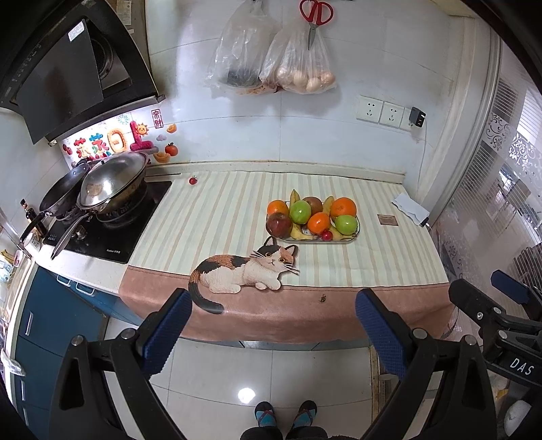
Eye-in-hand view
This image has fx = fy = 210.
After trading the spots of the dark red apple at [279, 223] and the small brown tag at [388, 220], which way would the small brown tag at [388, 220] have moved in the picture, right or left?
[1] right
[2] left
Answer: 2
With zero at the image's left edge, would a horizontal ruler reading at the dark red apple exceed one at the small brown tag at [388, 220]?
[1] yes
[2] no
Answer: 2
